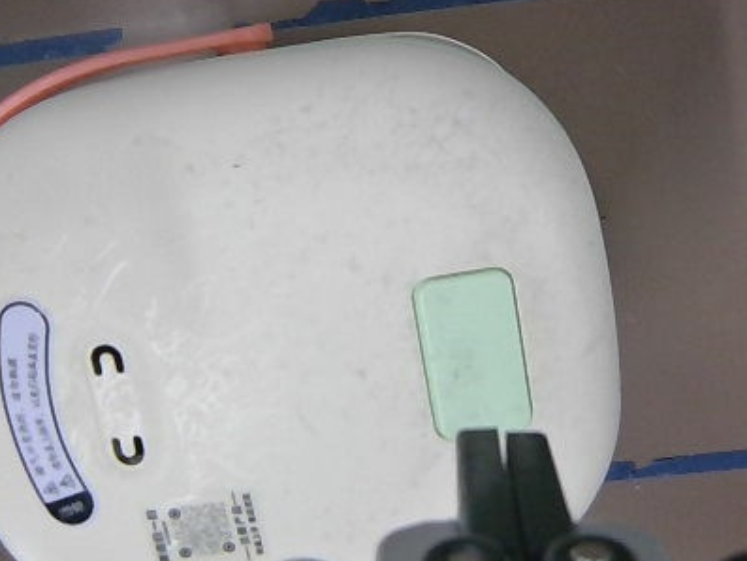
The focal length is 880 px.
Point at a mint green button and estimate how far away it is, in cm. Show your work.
Position in the image: (465, 311)
Edges: (424, 361), (523, 345)
Apparent size = √((523 − 424)² + (361 − 345)²) = 100 px
Real size ≈ 2.6 cm
Distance from the camera = focal length × real size / apparent size = 880 × 2.6 / 100 = 22.9 cm
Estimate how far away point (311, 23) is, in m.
0.395
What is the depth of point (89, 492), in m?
0.235
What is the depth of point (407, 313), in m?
0.223
